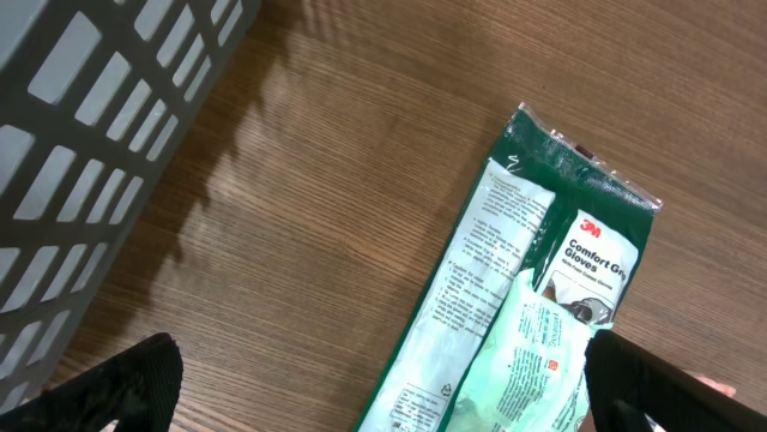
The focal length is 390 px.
The Euclidean distance from the gripper fingertips to the grid is 5.3 in.
The Euclidean distance from the gripper fingertips to the packet at <547, 192> is 8.5 in.
